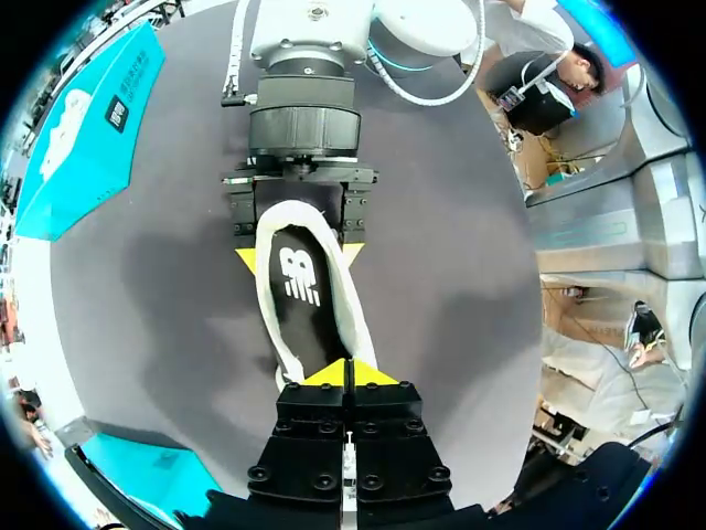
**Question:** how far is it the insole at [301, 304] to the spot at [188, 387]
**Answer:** Approx. 8 inches

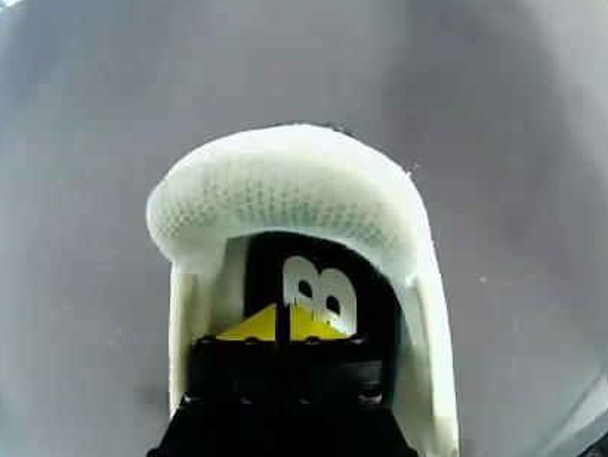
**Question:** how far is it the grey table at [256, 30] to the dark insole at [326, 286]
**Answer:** Approx. 6 inches

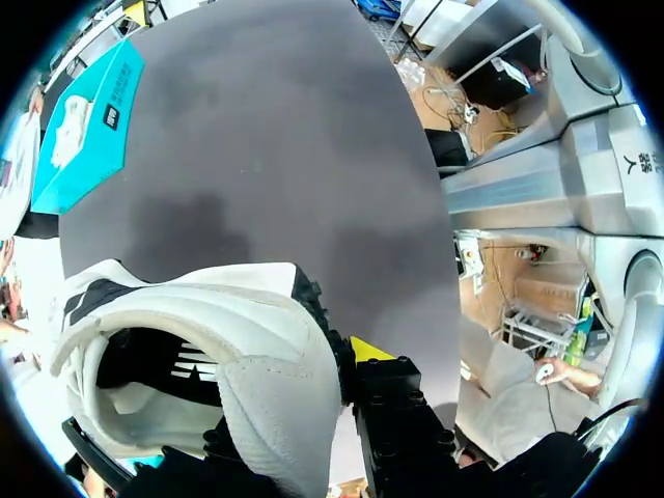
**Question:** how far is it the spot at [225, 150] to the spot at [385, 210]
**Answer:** Approx. 12 inches

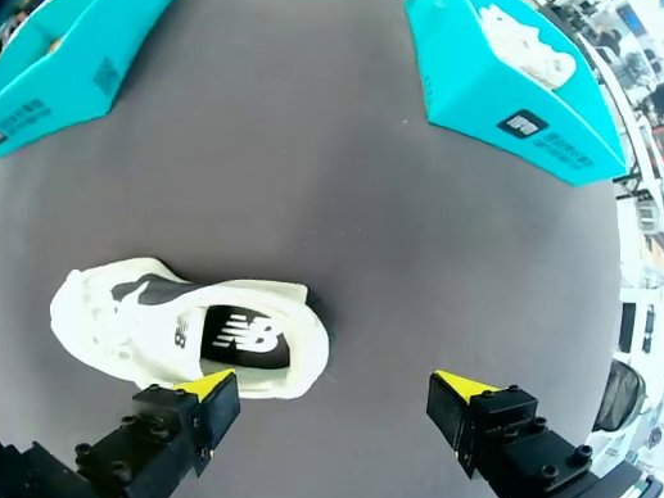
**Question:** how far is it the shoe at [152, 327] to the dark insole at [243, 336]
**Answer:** Approx. 3 inches

